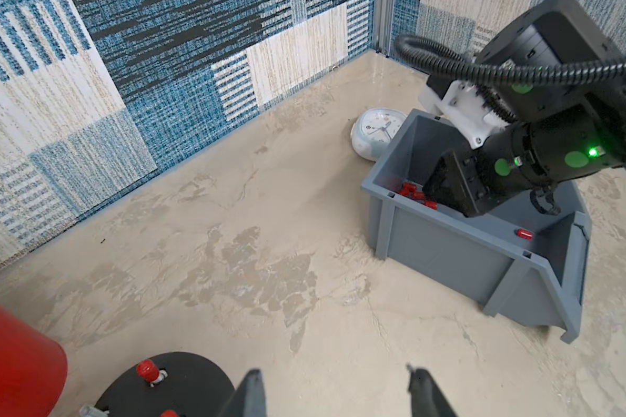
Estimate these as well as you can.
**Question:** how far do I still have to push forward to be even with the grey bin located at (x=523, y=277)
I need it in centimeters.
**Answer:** 20.5 centimetres

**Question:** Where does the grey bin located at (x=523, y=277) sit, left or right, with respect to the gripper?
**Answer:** right

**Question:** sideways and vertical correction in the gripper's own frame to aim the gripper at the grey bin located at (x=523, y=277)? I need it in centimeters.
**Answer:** right: 17.7 centimetres, then down: 13.8 centimetres

